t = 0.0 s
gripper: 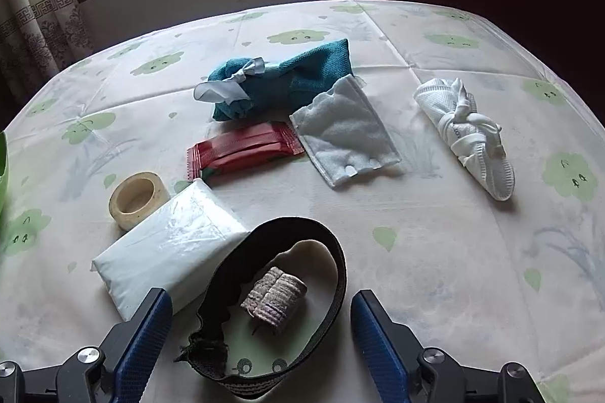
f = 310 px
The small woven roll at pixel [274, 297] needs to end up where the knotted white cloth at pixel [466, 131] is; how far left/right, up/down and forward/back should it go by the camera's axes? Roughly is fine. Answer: right: 110 mm, up: 78 mm, forward: 27 mm
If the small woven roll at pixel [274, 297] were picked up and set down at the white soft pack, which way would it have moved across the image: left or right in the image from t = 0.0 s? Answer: left
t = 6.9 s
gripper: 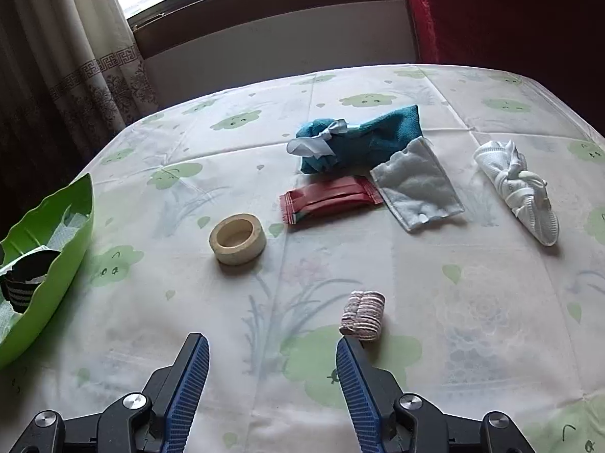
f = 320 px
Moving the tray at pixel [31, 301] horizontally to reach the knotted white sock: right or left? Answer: right
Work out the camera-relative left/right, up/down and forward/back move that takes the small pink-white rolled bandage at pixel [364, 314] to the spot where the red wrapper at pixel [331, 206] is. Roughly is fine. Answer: left: 2 mm, up: 61 mm, forward: 67 mm
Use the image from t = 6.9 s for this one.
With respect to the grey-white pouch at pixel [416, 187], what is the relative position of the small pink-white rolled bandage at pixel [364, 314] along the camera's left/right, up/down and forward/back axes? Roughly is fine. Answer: left: 53 mm, down: 73 mm, back: 50 mm
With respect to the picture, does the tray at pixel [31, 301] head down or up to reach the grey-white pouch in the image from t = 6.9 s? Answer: up
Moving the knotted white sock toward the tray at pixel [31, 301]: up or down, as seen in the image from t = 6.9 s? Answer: down
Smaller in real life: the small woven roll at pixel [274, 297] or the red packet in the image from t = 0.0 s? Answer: the small woven roll
